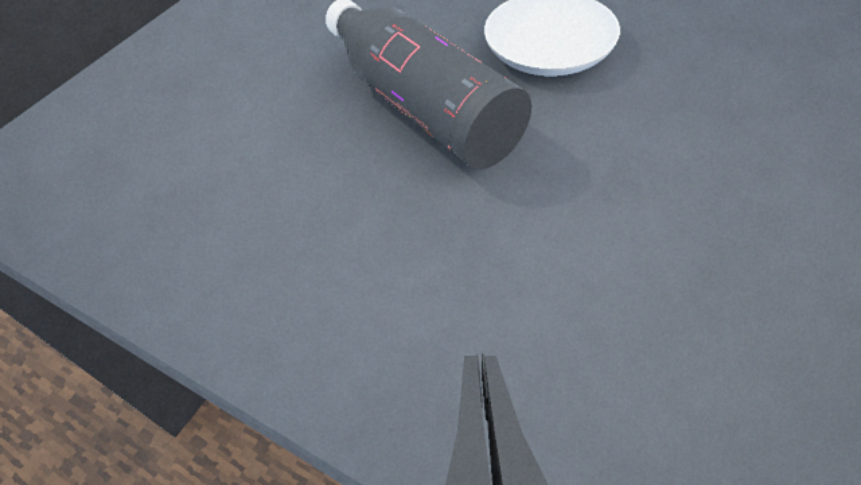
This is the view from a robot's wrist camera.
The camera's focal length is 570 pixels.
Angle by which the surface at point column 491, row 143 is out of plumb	0°
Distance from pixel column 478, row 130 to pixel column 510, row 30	176 mm
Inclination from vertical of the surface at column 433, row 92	44°
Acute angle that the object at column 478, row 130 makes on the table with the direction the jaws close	50°
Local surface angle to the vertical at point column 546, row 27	89°
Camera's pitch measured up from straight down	37°
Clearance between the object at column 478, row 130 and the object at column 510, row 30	39 mm
